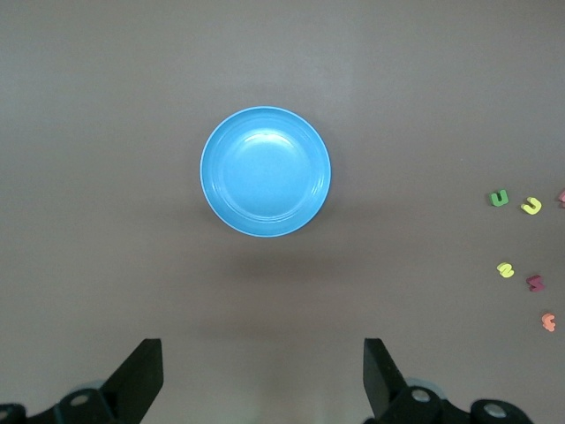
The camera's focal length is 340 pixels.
The blue plate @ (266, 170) lies ahead of the gripper tips, along the gripper axis, by 0.382 m.
The gripper, to aim squarely at the blue plate, must move in the image up.
